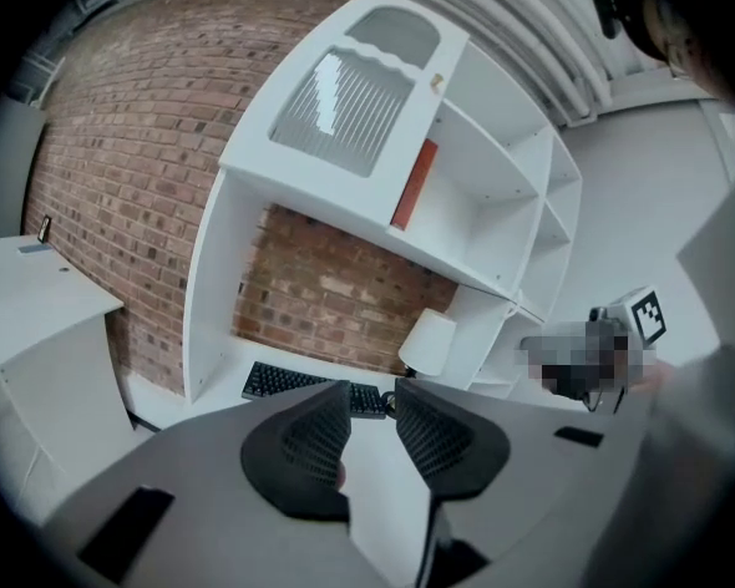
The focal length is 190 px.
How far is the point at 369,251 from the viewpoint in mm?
630

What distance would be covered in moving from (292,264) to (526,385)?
946mm

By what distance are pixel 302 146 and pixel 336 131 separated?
62 millimetres

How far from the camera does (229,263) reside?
0.387m

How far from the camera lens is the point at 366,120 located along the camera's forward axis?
253 mm

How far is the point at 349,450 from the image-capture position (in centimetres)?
40.3

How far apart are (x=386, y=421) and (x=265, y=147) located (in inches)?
29.67

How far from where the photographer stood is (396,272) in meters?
0.672

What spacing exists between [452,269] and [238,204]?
487mm

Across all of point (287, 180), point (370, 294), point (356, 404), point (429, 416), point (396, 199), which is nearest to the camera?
point (429, 416)

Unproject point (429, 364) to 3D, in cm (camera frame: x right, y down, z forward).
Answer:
(18.3, 21.1, 52.5)

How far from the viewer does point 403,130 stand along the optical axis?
0.860ft

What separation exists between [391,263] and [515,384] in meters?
0.671

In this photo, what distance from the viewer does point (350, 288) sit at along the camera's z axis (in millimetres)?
649

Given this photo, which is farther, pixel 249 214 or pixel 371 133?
pixel 249 214

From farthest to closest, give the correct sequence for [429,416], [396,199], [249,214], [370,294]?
1. [370,294]
2. [249,214]
3. [396,199]
4. [429,416]

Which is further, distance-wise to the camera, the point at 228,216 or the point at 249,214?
the point at 249,214

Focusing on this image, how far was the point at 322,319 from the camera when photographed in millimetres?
654

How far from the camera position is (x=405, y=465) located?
40.3 cm

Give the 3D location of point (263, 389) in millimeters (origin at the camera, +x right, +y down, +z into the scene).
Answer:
(-289, 264, 453)

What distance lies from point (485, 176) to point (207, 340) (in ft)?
2.850

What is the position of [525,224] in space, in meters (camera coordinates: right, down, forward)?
(0.455, -0.202, 0.429)

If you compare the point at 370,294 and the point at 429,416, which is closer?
the point at 429,416
